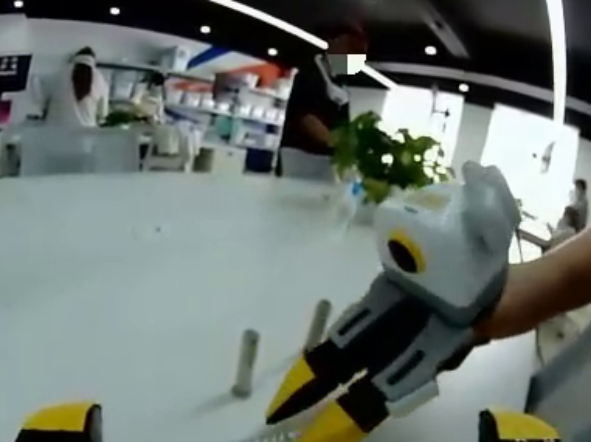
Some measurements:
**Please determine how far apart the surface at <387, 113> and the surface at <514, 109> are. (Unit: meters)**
2.26 m.

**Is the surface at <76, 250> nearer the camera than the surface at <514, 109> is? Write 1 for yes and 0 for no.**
1

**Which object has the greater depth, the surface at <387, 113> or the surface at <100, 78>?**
The surface at <387, 113>.

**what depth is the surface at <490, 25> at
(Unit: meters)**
2.93 m.

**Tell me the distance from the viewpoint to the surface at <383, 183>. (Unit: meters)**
0.90 m.

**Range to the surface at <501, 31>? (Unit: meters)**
2.95 m.

